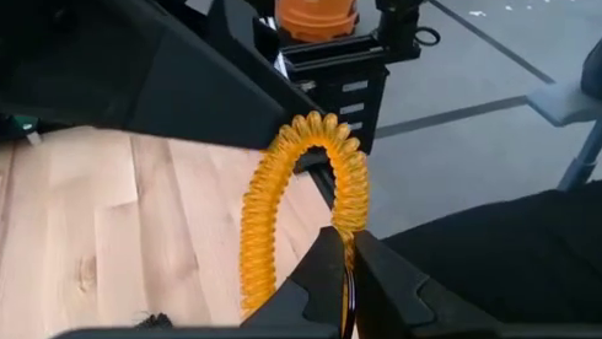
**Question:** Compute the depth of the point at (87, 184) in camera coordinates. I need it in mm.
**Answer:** That's 472 mm.

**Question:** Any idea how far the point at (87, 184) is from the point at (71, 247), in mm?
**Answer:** Around 90 mm.

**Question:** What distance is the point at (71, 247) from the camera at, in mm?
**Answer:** It's 408 mm away.

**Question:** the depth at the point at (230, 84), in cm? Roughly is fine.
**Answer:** Roughly 10 cm.

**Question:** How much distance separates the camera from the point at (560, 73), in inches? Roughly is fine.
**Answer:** Roughly 95 in.

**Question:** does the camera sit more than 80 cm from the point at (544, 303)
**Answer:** Nope

